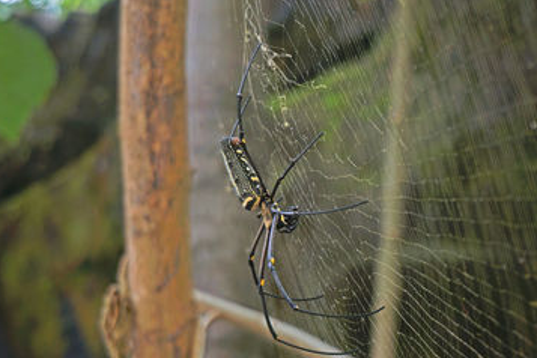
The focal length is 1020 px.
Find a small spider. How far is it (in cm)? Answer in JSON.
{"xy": [271, 215], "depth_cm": 38.9}
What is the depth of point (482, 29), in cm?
26.9
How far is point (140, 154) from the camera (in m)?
0.402
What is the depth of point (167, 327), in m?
0.434
